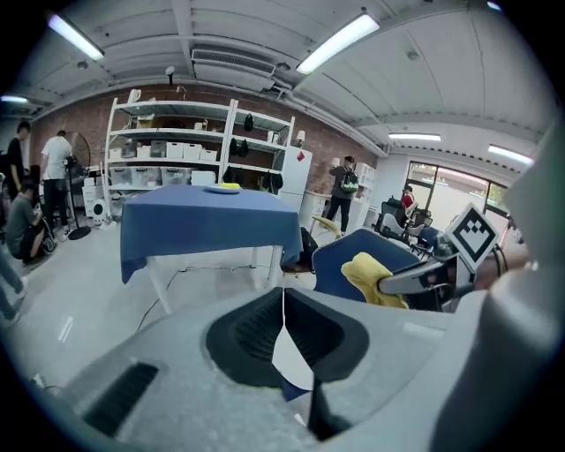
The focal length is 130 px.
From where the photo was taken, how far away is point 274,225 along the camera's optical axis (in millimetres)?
631

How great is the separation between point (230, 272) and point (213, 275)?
17.5 centimetres

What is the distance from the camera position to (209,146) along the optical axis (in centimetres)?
204.2

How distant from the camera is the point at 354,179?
99.29 inches

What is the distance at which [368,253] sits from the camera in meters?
0.439

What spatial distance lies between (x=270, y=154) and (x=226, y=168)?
118.7 centimetres

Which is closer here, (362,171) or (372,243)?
(372,243)

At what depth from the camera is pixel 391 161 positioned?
3844mm

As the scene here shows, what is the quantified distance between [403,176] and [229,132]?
531.3cm

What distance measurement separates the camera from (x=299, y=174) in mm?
2484

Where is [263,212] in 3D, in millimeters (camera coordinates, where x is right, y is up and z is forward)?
(-85, 52, 592)

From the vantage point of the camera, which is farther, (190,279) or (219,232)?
(190,279)

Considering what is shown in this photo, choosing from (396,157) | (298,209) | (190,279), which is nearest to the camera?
(190,279)

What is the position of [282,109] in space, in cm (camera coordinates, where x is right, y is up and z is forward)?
(1.2, 249.3, 238.7)

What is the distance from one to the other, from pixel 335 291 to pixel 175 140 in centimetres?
294.3

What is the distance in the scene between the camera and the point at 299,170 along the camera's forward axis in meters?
2.453

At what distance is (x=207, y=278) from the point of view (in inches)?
42.33
